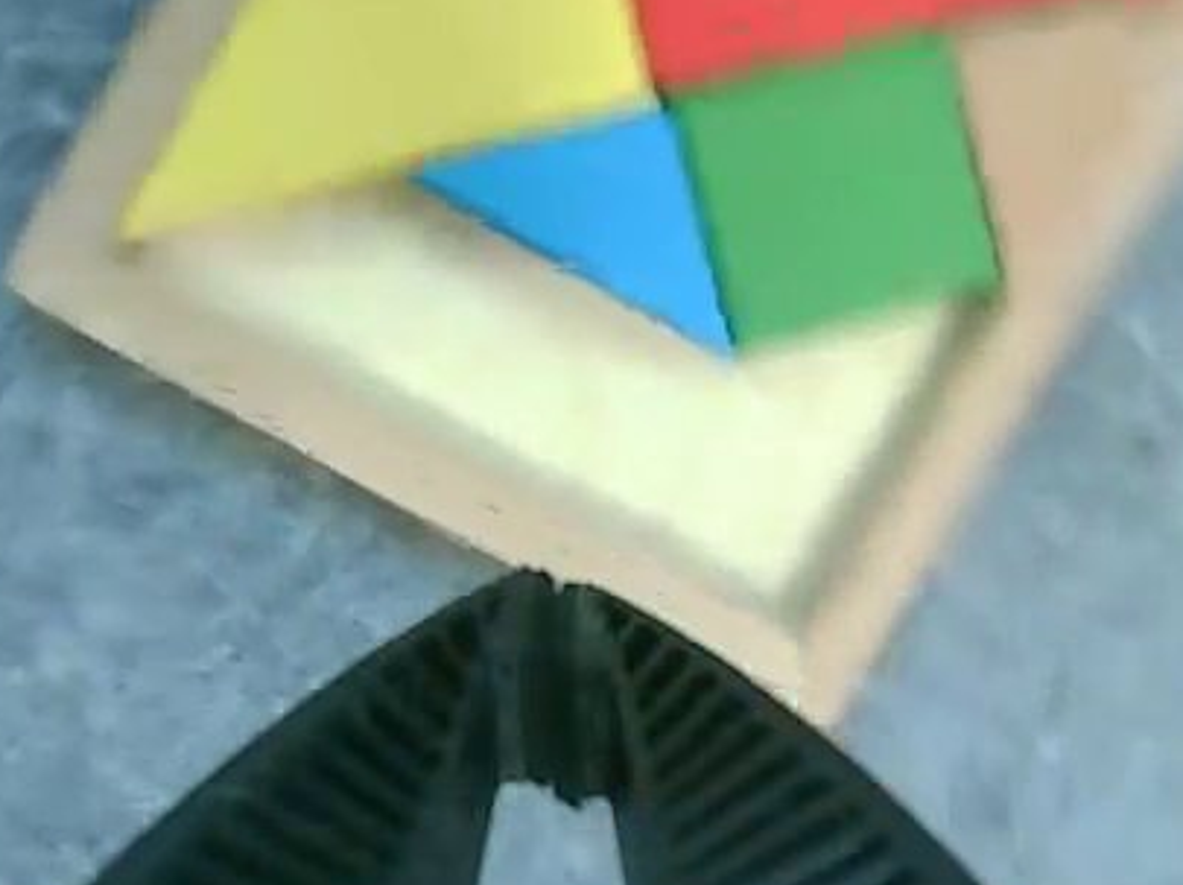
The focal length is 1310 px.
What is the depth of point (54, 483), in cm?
17.3
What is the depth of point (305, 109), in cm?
16.2
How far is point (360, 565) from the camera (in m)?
0.176
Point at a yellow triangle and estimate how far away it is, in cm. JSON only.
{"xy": [439, 10], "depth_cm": 16.2}
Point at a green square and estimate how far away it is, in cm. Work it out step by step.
Pixel: (833, 165)
Edge pixels: (702, 218), (972, 156)
Size in pixels = √((972 - 702)² + (218 - 156)²) = 277 px
True size ≈ 3.5 cm
Distance from the camera = focal length × true size / size in pixels = 1310 × 3.5 / 277 = 16.6 cm
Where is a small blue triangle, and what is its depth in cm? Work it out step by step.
Pixel: (594, 194)
Edge pixels: (570, 271), (661, 111)
Size in pixels = √((661 - 570)² + (271 - 111)²) = 184 px
True size ≈ 2.3 cm
Distance from the camera = focal length × true size / size in pixels = 1310 × 2.3 / 184 = 16.4 cm
